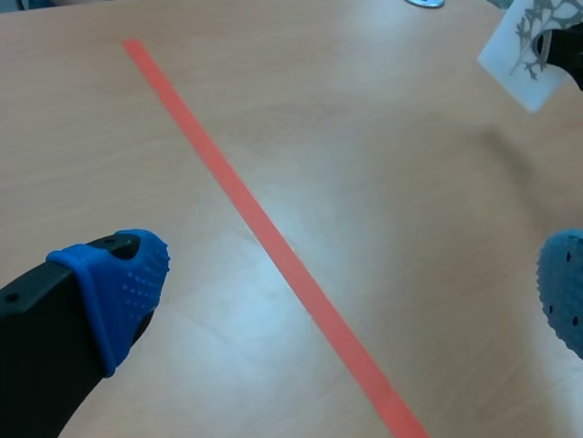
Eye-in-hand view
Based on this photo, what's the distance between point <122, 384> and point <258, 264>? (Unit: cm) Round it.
~13 cm
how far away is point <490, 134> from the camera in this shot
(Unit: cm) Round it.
~51 cm
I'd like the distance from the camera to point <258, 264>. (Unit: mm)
~364 mm
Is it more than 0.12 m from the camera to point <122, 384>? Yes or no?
Yes
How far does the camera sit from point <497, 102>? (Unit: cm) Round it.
~55 cm
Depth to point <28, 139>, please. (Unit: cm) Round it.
~42 cm
